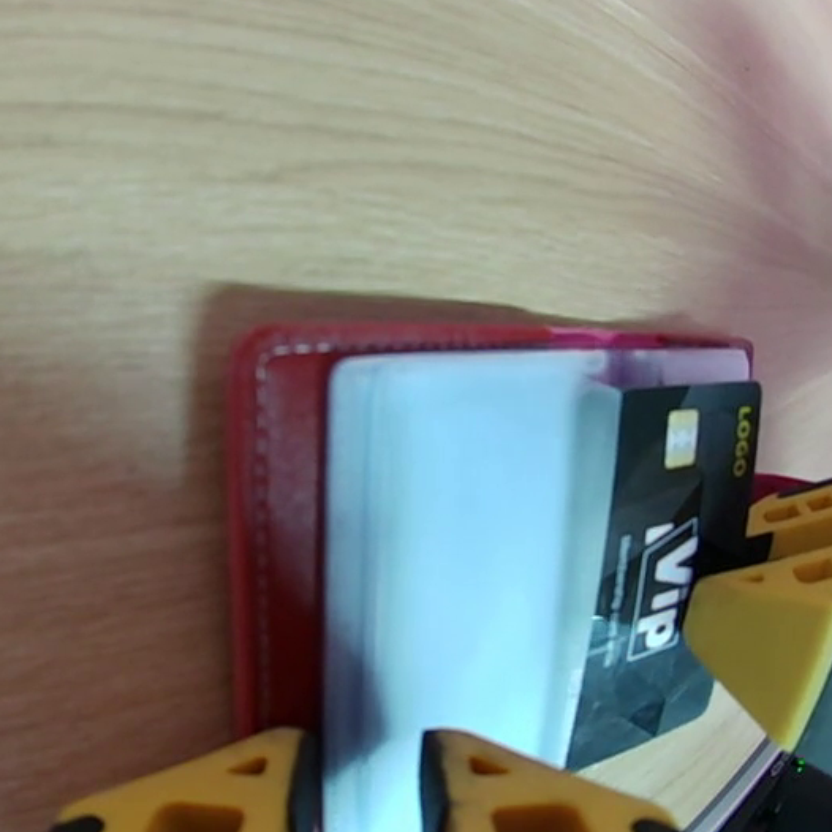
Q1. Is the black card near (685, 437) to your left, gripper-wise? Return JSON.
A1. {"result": false}

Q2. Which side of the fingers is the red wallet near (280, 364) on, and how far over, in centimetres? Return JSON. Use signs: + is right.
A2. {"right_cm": -1.1}

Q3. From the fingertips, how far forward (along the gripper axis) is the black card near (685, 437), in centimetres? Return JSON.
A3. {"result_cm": 4.5}

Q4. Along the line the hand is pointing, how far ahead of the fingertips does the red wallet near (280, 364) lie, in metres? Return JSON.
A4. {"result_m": 0.015}

